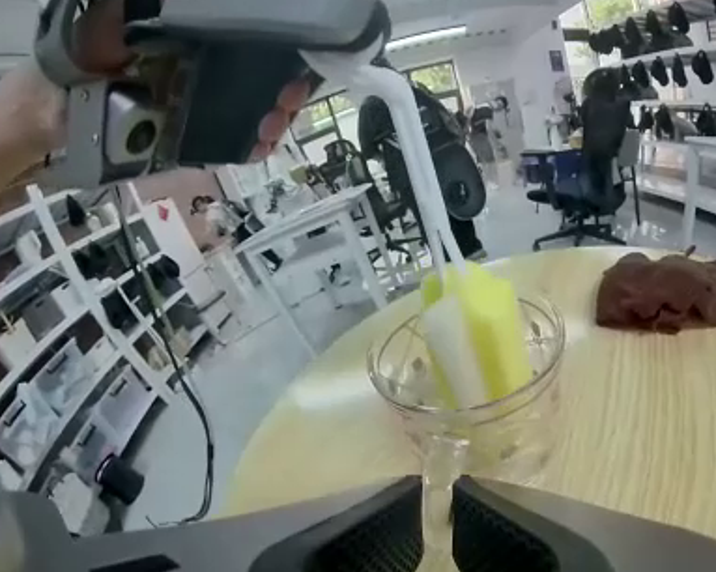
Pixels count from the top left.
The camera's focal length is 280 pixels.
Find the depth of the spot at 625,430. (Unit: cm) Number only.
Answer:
10.0
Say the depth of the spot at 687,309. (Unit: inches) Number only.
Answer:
4.7
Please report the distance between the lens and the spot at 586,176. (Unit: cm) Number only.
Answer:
128.4
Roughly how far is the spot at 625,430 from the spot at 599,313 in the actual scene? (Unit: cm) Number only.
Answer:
11.3
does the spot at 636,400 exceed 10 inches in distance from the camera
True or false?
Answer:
false
